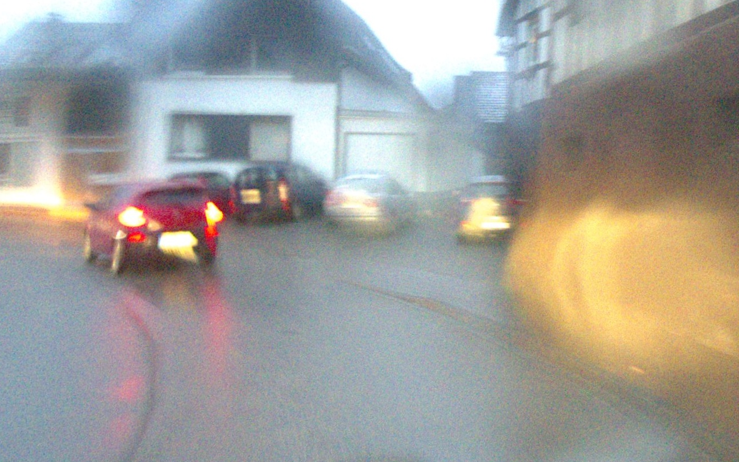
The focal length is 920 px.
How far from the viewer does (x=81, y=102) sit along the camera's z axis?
3217cm

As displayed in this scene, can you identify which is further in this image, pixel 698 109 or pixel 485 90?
pixel 485 90

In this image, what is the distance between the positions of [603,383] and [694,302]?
68.4 inches

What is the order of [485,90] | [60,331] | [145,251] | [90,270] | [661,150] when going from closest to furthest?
[661,150]
[60,331]
[145,251]
[90,270]
[485,90]

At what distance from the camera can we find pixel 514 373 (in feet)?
25.1

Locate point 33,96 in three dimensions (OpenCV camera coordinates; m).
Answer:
(-11.82, -4.54, 33.36)

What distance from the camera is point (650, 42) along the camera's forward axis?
9.40m

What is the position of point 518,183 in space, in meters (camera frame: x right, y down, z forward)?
(3.37, -1.03, 20.57)

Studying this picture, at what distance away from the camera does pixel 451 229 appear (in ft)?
68.0

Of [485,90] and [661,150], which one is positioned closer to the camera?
[661,150]

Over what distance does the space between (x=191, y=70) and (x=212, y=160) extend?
2.94m

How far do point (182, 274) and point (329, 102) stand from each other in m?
15.0

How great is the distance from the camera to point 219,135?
29.9 m

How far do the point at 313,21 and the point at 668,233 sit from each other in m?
21.4

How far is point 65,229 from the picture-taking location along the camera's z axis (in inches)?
1275

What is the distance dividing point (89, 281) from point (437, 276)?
17.8 ft

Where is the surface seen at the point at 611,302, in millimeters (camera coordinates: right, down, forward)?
(2754, 777, 10285)

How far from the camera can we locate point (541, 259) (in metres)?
12.9

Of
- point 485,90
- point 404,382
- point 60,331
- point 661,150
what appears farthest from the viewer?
point 485,90

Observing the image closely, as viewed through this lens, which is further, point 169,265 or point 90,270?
point 90,270

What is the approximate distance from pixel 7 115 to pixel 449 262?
23.0 m

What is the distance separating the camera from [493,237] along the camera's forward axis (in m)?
20.6

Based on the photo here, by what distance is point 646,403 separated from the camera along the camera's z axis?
645 cm
